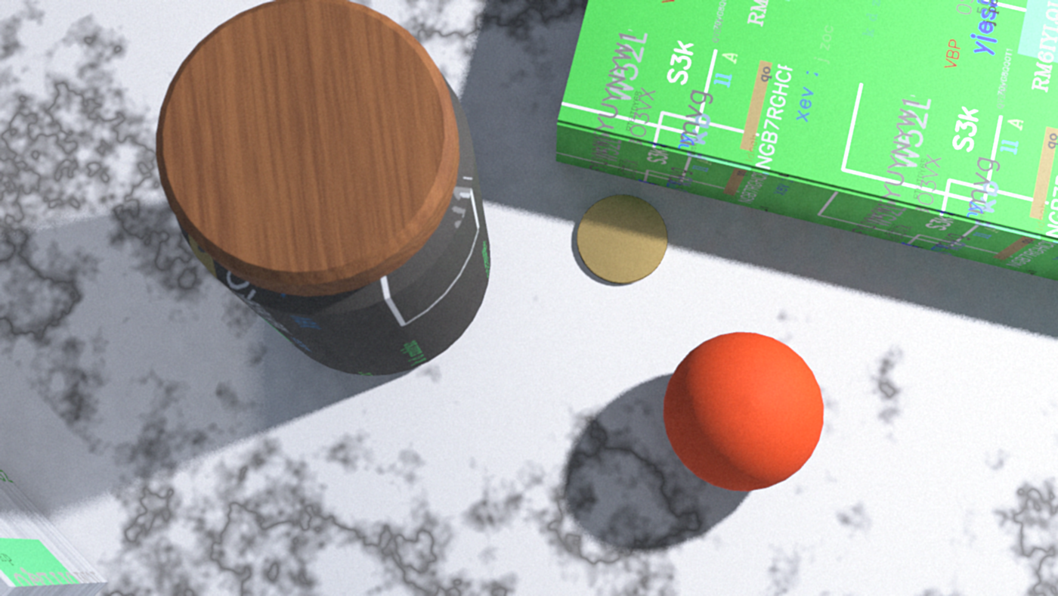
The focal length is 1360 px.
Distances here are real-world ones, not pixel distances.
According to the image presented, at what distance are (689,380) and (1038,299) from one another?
4.17 inches

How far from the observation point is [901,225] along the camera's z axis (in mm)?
353

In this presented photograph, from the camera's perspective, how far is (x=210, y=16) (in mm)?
383

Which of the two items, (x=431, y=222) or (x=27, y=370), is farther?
(x=27, y=370)

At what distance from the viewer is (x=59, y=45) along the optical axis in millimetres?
382

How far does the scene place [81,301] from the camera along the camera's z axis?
36.8cm

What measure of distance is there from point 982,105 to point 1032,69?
0.016 metres

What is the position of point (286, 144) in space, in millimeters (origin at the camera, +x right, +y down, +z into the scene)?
(-45, -29, 255)

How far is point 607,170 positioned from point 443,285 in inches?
3.62

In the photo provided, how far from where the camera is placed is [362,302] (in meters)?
0.269

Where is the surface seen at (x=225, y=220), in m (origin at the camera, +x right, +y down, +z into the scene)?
(-0.056, -0.014, 0.252)

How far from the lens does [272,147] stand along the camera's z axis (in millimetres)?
255

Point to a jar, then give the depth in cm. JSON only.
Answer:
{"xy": [329, 182], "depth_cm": 25.4}

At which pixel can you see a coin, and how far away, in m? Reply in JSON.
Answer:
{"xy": [622, 239], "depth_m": 0.368}

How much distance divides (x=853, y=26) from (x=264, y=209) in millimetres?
169

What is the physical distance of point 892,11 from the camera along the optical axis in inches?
13.63

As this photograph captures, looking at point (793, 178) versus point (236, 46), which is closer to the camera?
point (236, 46)

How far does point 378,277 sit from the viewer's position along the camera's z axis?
0.262 meters

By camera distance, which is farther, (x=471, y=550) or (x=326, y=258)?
(x=471, y=550)
